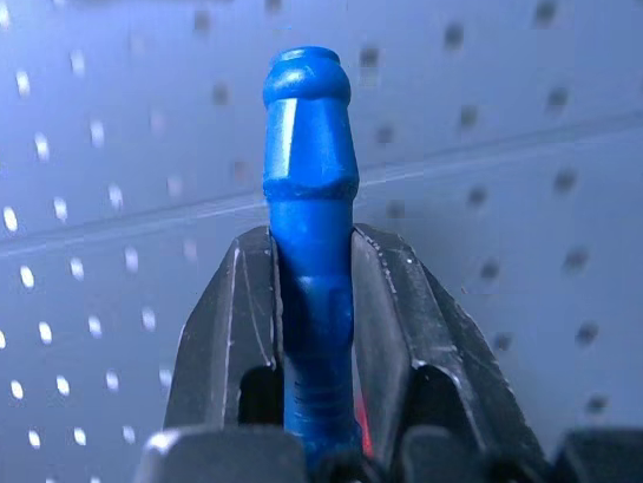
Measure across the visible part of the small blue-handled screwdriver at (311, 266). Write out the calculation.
True span ≈ 8.1 cm
Opposite edges: (311, 46), (311, 454)
Apparent span = 454 − 46 = 408 px
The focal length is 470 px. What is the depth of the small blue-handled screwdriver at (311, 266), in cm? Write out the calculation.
Distance from the camera = focal length × true span ÷ apparent span = 470 × 8.1 ÷ 408 = 9.3 cm
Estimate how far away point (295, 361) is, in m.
0.091
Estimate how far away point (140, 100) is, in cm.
14.5
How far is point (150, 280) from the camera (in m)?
0.157
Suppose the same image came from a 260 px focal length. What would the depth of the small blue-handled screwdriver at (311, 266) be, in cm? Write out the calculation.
Distance from the camera = focal length × true span ÷ apparent span = 260 × 8.1 ÷ 408 = 5.2 cm
